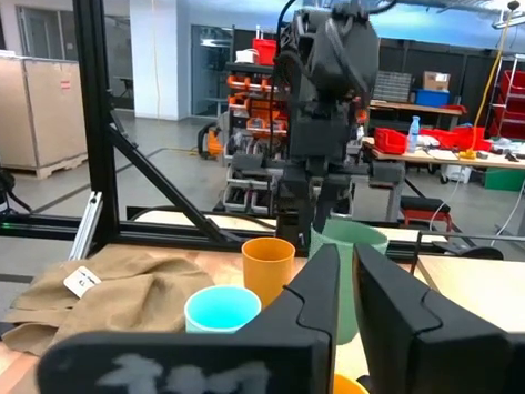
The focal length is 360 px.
How far do I need to slide sideways to line up with the blue mug @ (222,306)?
=> 11.7 centimetres left
Please tell me if, in the camera image, the end effector must shift up or down to be aimed at the blue mug @ (222,306).
=> Down
Looking at this photo, what's the depth of the blue mug @ (222,306)?
=> 43.9 centimetres
